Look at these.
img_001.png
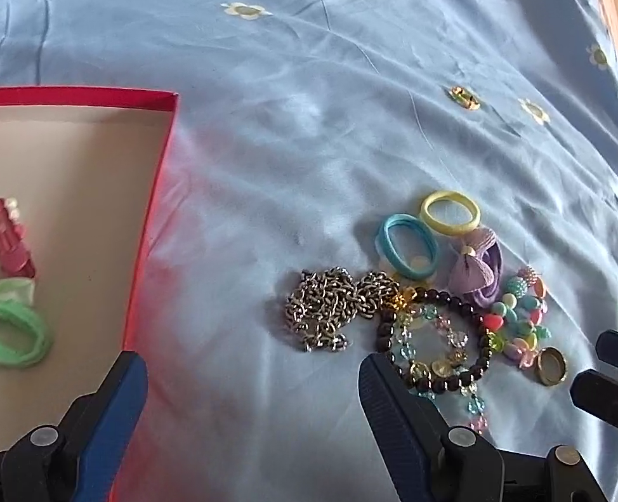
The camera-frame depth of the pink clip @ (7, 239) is 15 centimeters.
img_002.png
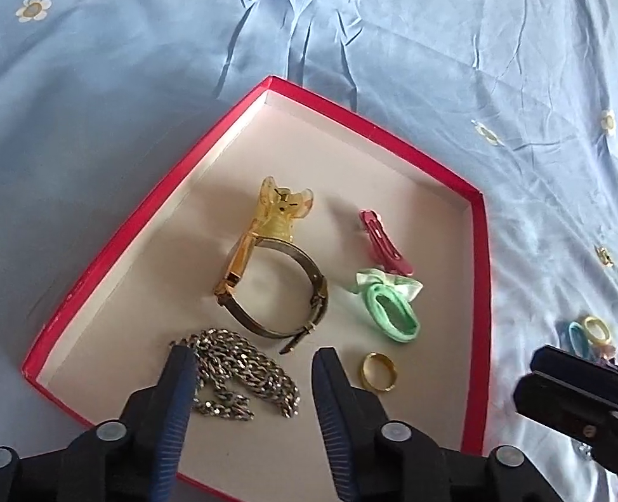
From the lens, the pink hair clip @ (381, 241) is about 26 centimeters away.
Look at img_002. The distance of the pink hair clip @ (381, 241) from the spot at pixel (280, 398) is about 13 centimeters.
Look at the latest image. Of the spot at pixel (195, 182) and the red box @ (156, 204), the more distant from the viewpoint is the spot at pixel (195, 182).
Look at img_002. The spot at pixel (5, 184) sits 20 centimeters from the camera.
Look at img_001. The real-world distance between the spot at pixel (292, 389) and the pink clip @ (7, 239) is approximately 16 centimeters.
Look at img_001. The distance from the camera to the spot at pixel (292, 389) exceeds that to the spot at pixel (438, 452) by 8 centimeters.
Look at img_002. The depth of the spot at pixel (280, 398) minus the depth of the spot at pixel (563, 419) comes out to 6 centimeters.
